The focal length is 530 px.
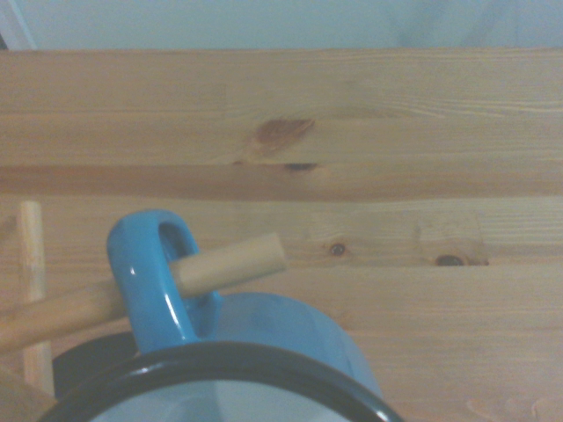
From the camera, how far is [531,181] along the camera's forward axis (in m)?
0.415

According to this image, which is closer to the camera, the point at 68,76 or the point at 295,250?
the point at 295,250

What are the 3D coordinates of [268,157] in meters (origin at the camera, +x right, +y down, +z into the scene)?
(-0.008, -0.048, 0.424)

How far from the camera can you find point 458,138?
43.6cm

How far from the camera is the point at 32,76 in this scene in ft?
1.528

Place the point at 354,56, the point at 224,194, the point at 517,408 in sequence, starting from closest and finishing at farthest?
the point at 517,408 → the point at 224,194 → the point at 354,56

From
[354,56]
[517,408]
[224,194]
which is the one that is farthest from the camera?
[354,56]

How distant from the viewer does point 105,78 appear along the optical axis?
0.466 m

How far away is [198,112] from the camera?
448mm

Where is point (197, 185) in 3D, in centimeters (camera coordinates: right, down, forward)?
(-6.3, -2.4, 40.9)

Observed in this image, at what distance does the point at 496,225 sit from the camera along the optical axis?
0.394 meters

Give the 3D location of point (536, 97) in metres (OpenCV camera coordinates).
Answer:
(0.221, -0.104, 0.462)

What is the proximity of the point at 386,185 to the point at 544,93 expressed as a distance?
176mm

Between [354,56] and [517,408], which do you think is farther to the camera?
[354,56]

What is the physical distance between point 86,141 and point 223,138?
0.109 metres

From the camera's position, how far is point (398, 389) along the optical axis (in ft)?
1.092

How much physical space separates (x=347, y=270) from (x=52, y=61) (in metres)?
0.321

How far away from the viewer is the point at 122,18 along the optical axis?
0.803 m

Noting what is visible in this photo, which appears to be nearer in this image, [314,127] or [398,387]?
[398,387]

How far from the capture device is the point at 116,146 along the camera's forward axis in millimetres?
428

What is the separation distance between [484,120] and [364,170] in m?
0.116

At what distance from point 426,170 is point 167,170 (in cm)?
20.2

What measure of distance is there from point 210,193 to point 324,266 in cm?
10.4
